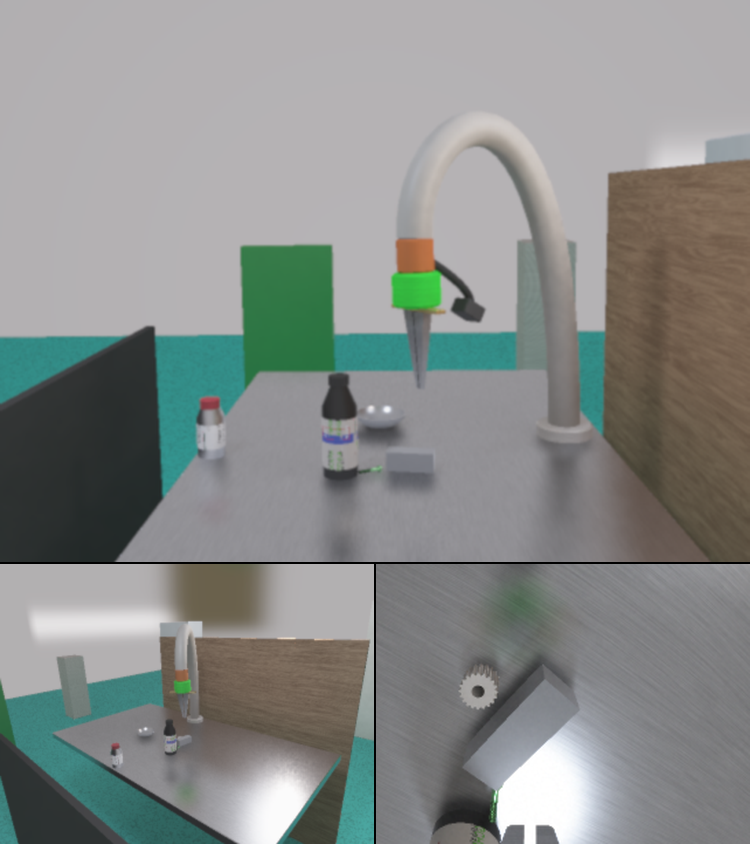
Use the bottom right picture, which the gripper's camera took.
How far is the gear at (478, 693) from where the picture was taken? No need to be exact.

~8 inches

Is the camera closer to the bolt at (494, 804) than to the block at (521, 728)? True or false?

False

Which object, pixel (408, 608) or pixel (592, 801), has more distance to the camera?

Pixel (592, 801)

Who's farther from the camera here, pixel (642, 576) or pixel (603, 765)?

Pixel (603, 765)

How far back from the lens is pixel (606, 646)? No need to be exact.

~9 inches

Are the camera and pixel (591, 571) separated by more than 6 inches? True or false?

True

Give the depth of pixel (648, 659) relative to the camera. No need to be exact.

~9 inches

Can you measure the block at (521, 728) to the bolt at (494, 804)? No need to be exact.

~3 inches

